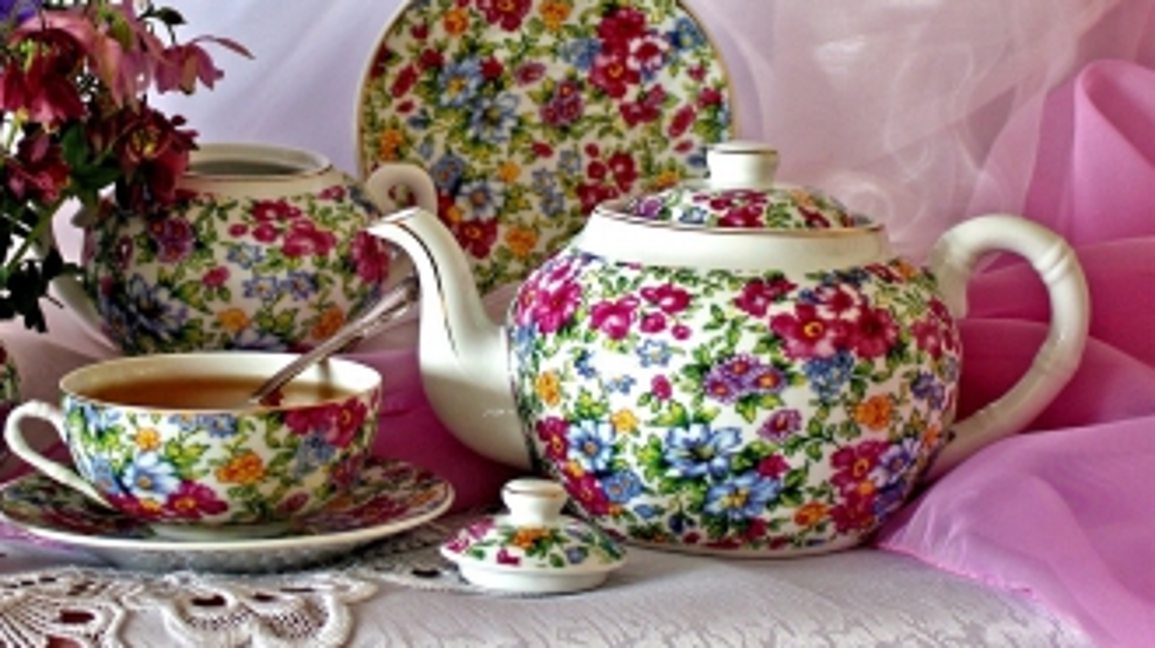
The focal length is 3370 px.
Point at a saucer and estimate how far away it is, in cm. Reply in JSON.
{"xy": [295, 548], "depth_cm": 110.1}
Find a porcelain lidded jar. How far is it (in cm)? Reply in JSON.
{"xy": [246, 253], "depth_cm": 125.6}
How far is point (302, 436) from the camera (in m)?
1.104
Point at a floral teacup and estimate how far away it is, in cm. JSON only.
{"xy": [208, 439], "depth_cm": 109.4}
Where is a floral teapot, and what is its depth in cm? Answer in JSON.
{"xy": [733, 362], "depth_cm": 110.1}
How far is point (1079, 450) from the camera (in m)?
1.148
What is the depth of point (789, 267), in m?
1.120
